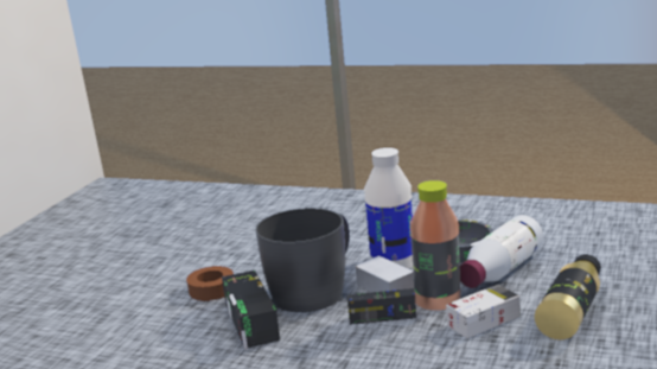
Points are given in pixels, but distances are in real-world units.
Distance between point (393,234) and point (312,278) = 0.130 meters
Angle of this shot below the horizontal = 20°
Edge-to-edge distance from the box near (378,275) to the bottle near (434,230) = 0.009 meters
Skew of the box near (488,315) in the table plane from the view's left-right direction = 31°
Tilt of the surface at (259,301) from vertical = 90°
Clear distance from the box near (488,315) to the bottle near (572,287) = 0.024 meters
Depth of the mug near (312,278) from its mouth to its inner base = 0.087 meters
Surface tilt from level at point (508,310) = 90°
